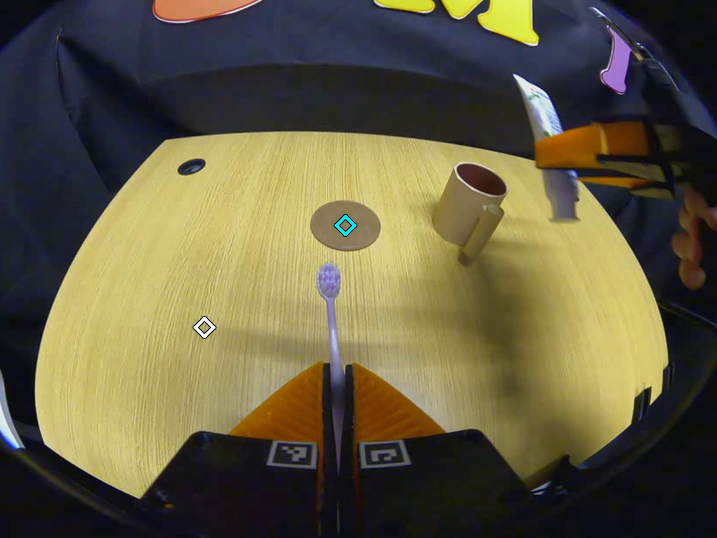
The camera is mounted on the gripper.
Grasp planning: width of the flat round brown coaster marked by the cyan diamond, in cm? 9.1cm.
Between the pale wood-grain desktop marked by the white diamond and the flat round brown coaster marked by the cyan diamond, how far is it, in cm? 21.9cm.
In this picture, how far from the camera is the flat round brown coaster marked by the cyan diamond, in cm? 35.4cm.
